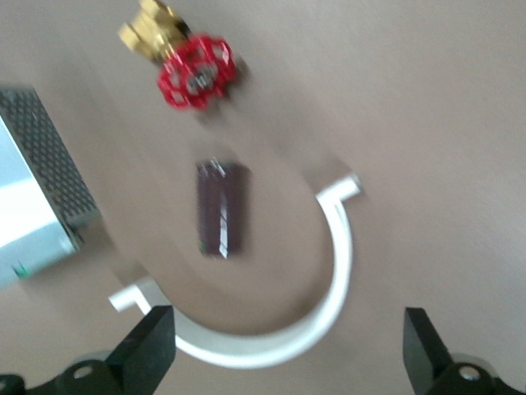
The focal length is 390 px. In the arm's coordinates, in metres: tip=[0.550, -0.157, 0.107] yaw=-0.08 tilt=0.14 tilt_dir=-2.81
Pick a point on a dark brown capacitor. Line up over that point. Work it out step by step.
Dark brown capacitor: pixel (222, 179)
Where the gripper would land: (319, 245)
Offset right in the image ≈ -0.061 m
Offset up in the image ≈ 0.050 m
Image right, in the arm's axes = (cos(yaw), sin(yaw)) = (cos(-0.08), sin(-0.08)) = (0.997, -0.080)
Image up, in the arm's axes = (-sin(yaw), cos(yaw)) = (0.080, 0.997)
Move = offset right × image right + offset up × image up = -0.061 × (0.997, -0.080) + 0.050 × (0.080, 0.997) = (-0.057, 0.055) m
Goal = tip + move = (0.550, -0.157) + (-0.057, 0.055) = (0.493, -0.102) m
Distance to move = √((-0.057)² + 0.055²) = 0.079 m
Lined up already (within 0.02 m)? 0.079 ≥ 0.02, so no
